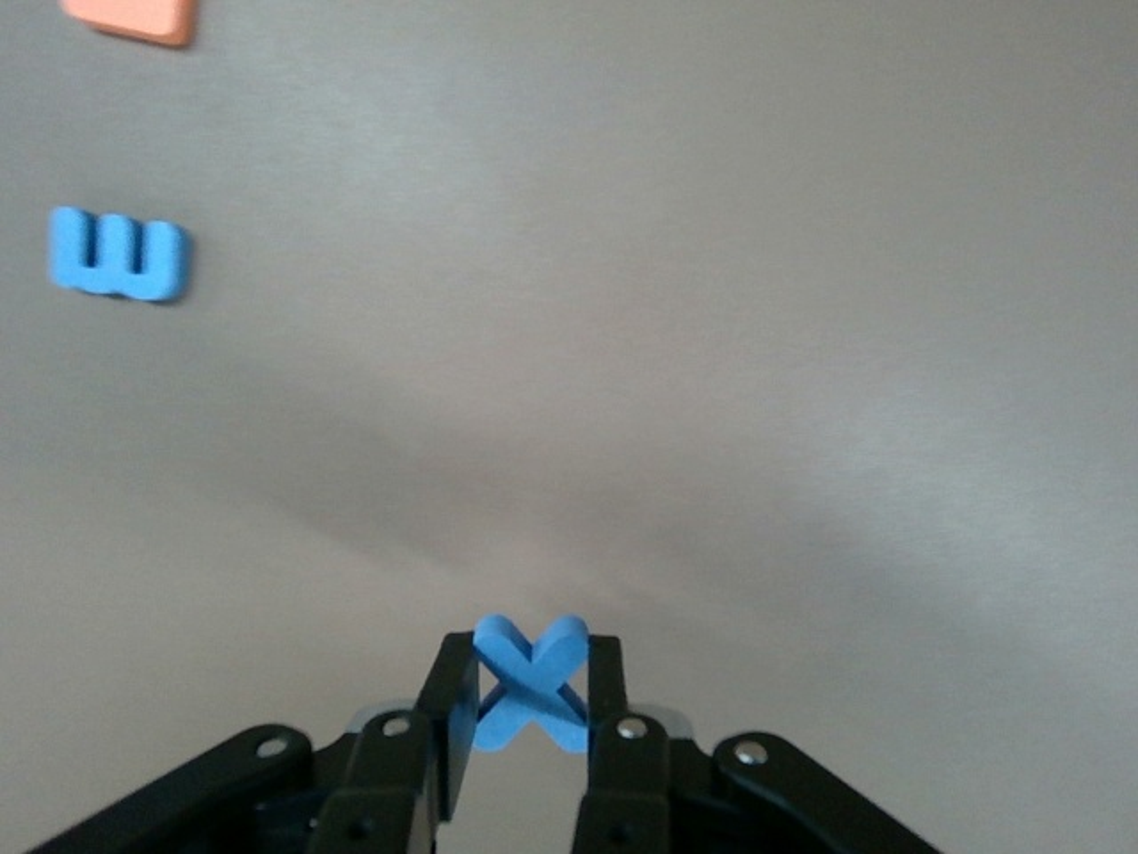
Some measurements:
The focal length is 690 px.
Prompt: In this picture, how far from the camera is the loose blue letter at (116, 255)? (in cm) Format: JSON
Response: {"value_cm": 20.5}

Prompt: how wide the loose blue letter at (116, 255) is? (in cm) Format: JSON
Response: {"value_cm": 2.4}

